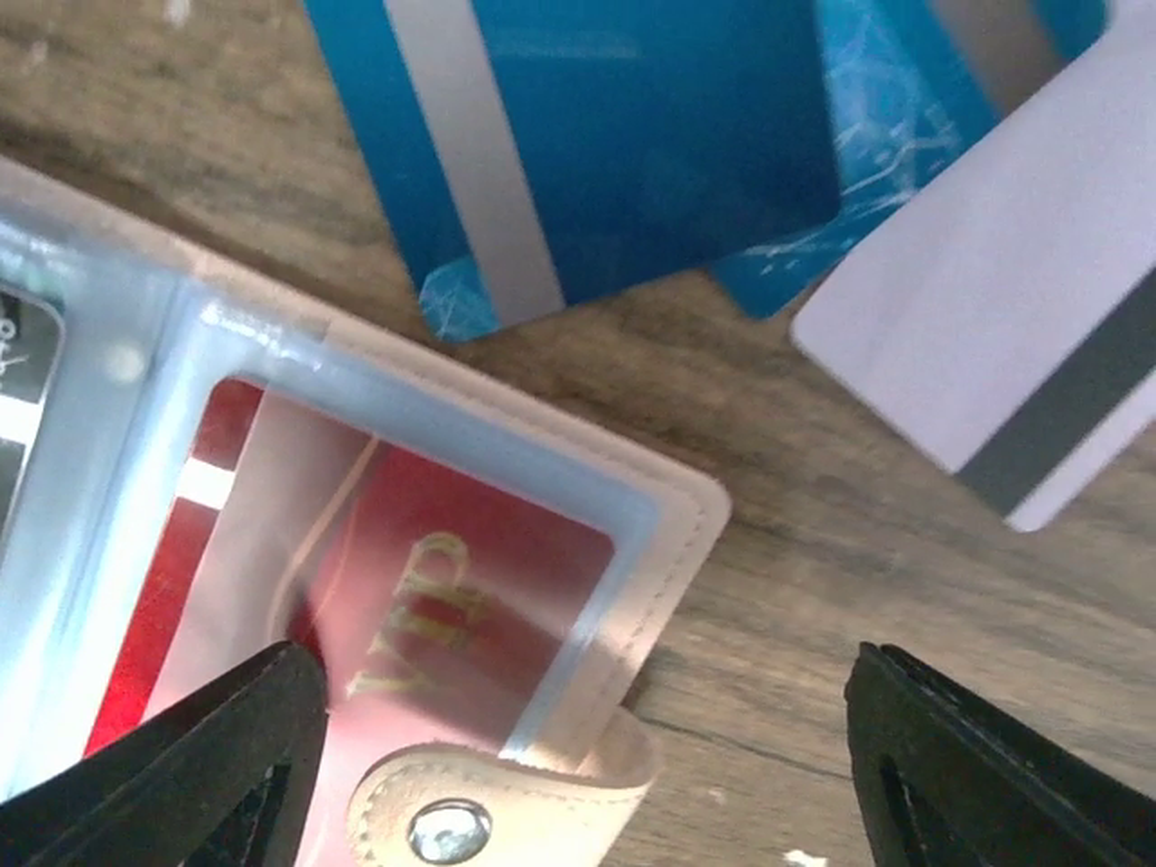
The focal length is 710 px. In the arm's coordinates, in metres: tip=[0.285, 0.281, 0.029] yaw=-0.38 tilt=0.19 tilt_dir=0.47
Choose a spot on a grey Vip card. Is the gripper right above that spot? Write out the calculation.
Grey Vip card: at (29, 324)
Spot straight below the gripper: (581, 664)
Offset right in the picture ≈ -0.060 m
Offset up in the picture ≈ 0.050 m
Picture right, in the arm's axes = (cos(yaw), sin(yaw)) = (cos(-0.38), sin(-0.38)) = (0.929, -0.371)
Picture up, in the arm's axes = (-sin(yaw), cos(yaw)) = (0.371, 0.929)
Move = offset right × picture right + offset up × picture up = -0.060 × (0.929, -0.371) + 0.050 × (0.371, 0.929) = (-0.037, 0.069) m
Goal = tip + move = (0.285, 0.281) + (-0.037, 0.069) = (0.248, 0.350) m
Length of the move = √((-0.037)² + 0.069²) = 0.078 m
Lined up (within 0.02 m)? 0.078 ≥ 0.02, so no
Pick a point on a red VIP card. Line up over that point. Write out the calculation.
Red VIP card: at (436, 587)
Spot straight below the gripper: (581, 664)
Offset right in the picture ≈ -0.020 m
Offset up in the picture ≈ 0.015 m
Picture right, in the arm's axes = (cos(yaw), sin(yaw)) = (cos(-0.38), sin(-0.38)) = (0.929, -0.371)
Picture up, in the arm's axes = (-sin(yaw), cos(yaw)) = (0.371, 0.929)
Move = offset right × picture right + offset up × picture up = -0.020 × (0.929, -0.371) + 0.015 × (0.371, 0.929) = (-0.013, 0.021) m
Goal = tip + move = (0.285, 0.281) + (-0.013, 0.021) = (0.272, 0.302) m
Length of the move = √((-0.013)² + 0.021²) = 0.025 m
Lined up to begin with (within 0.02 m)? 0.025 ≥ 0.02, so no
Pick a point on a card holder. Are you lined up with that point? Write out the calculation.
Card holder: at (121, 622)
Spot straight below the gripper: (581, 664)
Offset right in the picture ≈ -0.061 m
Offset up in the picture ≈ 0.011 m
Picture right, in the arm's axes = (cos(yaw), sin(yaw)) = (cos(-0.38), sin(-0.38)) = (0.929, -0.371)
Picture up, in the arm's axes = (-sin(yaw), cos(yaw)) = (0.371, 0.929)
Move = offset right × picture right + offset up × picture up = -0.061 × (0.929, -0.371) + 0.011 × (0.371, 0.929) = (-0.053, 0.033) m
Goal = tip + move = (0.285, 0.281) + (-0.053, 0.033) = (0.232, 0.314) m
Length of the move = √((-0.053)² + 0.033²) = 0.062 m
Lined up (within 0.02 m)? 0.062 ≥ 0.02, so no
